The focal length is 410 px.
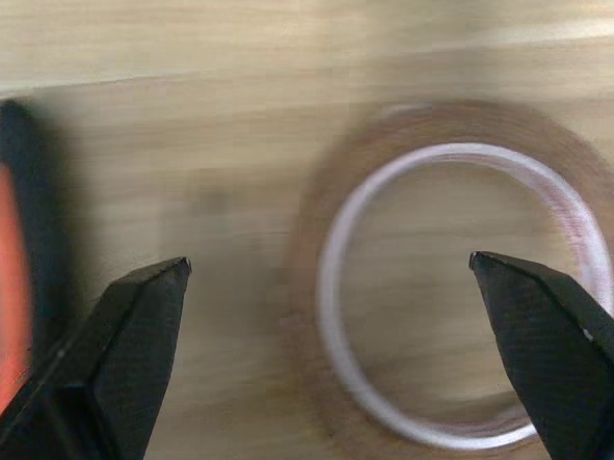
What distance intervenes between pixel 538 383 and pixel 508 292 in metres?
0.019

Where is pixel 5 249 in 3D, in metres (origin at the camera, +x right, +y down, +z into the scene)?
(-0.081, 0.005, 0.107)

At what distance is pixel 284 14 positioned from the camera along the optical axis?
0.128 m

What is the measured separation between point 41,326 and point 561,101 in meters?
0.171

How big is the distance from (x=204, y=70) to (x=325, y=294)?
0.251ft

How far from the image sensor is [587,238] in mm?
127

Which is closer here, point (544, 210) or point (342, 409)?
point (342, 409)

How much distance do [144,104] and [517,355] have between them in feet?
0.386

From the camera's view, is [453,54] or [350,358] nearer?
[350,358]

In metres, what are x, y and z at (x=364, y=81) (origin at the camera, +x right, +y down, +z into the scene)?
(0.018, -0.046, 0.128)

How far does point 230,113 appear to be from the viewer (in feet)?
0.403

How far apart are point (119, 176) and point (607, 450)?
12.5cm

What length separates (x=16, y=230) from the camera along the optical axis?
10.8 cm

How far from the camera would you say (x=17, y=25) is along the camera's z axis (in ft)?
0.388

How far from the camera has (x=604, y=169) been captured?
0.132 meters

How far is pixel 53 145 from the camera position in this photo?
0.115 metres

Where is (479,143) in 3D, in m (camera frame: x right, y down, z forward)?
(0.053, -0.027, 0.128)

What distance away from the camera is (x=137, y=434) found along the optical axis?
0.070 metres

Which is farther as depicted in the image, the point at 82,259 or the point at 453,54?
the point at 453,54

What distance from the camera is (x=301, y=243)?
0.384 ft

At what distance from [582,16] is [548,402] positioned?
0.435 ft
